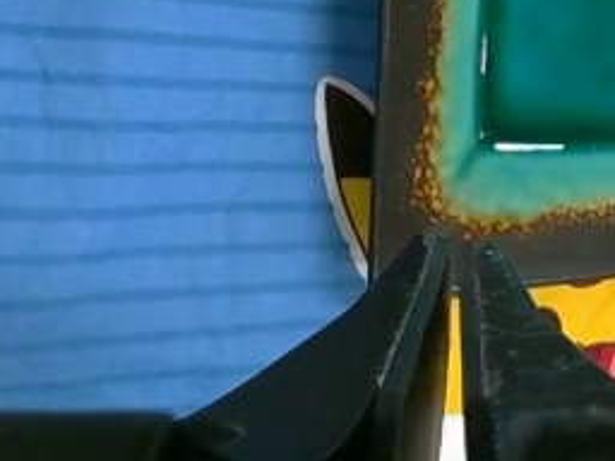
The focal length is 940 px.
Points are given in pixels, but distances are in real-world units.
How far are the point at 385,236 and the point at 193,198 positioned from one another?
55 mm

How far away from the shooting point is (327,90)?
278mm

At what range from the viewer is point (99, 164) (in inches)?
10.22

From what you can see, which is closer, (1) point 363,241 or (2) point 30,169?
(2) point 30,169

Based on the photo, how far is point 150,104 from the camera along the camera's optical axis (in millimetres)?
261

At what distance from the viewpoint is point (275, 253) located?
281 mm

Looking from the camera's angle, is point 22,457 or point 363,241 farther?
point 363,241

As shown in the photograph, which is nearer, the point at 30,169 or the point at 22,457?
the point at 22,457

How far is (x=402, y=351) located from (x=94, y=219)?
0.179m

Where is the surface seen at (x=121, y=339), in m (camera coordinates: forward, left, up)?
(0.271, 0.049, -0.029)

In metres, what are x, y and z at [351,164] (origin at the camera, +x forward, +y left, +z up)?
(0.284, -0.014, 0.020)

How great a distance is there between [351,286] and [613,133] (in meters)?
0.103

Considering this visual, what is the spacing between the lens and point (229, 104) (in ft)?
0.879

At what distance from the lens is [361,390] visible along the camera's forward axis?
0.087 metres

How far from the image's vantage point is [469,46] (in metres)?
0.278

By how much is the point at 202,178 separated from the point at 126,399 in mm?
64

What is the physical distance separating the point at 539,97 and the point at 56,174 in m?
0.144

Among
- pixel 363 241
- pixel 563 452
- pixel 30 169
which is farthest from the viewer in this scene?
pixel 363 241

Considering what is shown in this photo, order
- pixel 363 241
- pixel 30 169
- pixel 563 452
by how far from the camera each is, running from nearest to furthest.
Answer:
pixel 563 452
pixel 30 169
pixel 363 241

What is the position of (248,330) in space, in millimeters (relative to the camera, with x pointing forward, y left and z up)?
(283, 16, -28)

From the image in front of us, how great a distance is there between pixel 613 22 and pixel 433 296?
21.5 cm

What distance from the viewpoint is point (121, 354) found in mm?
272

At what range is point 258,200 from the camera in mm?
277
